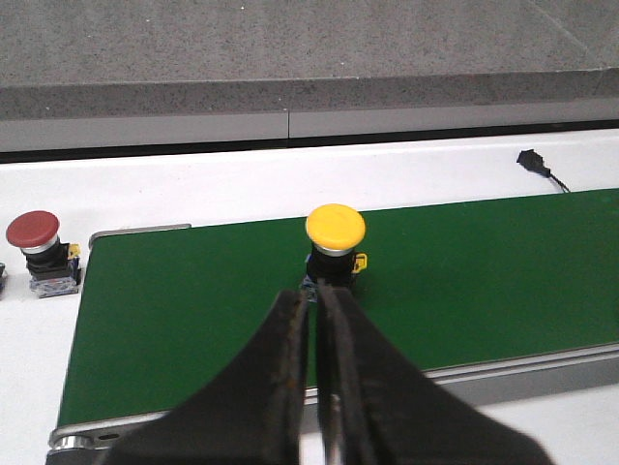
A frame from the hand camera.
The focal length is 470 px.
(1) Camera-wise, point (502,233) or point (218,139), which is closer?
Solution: point (502,233)
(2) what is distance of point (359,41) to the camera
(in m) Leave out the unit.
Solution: 0.584
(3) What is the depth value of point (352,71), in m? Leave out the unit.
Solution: 0.531
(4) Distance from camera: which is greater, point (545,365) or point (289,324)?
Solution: point (545,365)
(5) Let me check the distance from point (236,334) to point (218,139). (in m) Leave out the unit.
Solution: 0.307
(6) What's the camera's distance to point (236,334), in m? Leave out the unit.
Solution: 0.324
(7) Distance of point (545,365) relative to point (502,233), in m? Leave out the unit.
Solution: 0.116
